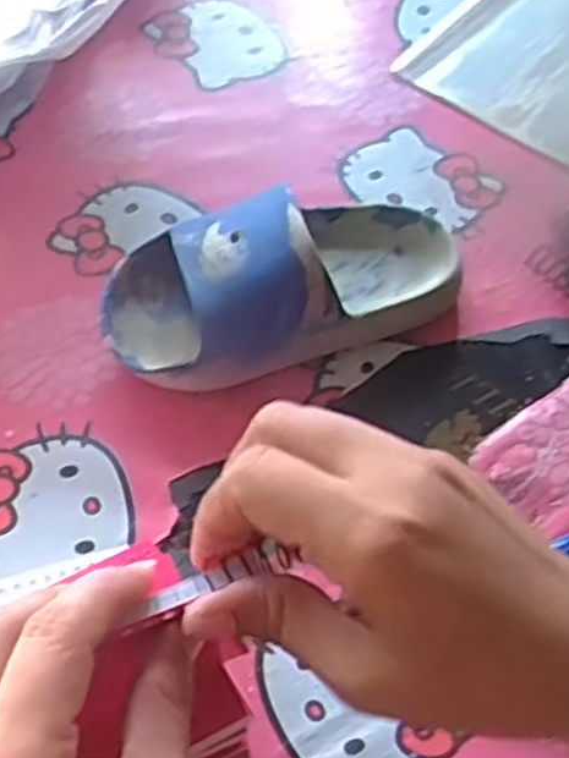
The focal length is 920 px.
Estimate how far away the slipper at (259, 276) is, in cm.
43.5
